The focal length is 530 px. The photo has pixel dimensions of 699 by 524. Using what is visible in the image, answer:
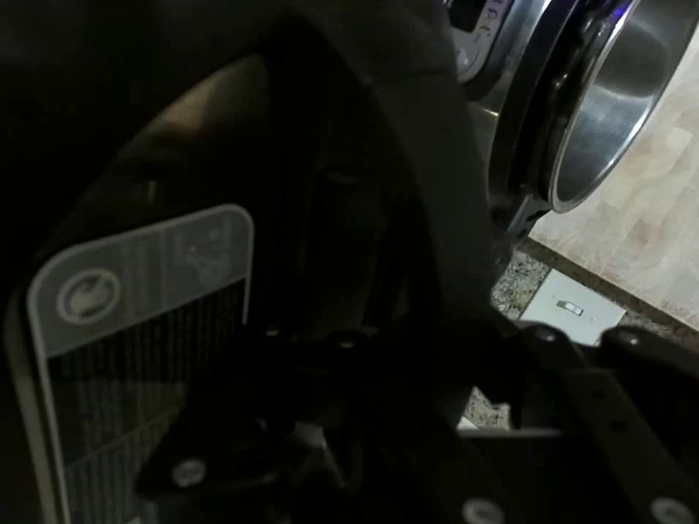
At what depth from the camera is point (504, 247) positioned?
0.411 metres

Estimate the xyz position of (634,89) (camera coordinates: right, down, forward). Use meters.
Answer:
(0.229, -0.139, 0.428)

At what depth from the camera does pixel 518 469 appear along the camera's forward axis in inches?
3.44

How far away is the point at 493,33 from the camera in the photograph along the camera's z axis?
29.3 cm

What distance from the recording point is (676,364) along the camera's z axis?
117 millimetres

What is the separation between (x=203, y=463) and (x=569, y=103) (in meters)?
0.284

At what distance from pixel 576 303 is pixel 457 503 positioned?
29.63 inches

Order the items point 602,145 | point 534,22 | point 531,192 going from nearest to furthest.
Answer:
point 534,22, point 531,192, point 602,145

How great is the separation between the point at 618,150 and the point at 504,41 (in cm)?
20.4

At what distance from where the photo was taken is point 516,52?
0.963 ft

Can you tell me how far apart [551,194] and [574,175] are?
8.3 cm

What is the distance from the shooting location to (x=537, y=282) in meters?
0.784

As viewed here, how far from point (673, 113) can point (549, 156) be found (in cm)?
46.8

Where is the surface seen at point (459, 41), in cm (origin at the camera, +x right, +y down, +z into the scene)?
(6.3, -12.5, 30.4)

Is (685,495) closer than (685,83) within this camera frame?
Yes

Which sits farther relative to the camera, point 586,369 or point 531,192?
point 531,192

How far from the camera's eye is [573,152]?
41.6cm

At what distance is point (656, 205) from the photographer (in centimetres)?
67.5

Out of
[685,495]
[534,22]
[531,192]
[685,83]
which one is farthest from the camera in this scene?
[685,83]

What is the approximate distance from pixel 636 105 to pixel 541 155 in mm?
174

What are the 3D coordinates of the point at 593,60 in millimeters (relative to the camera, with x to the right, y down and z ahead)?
(131, -109, 287)

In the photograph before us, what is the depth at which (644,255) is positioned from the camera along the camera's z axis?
0.680m

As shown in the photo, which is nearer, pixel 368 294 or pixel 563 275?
pixel 368 294
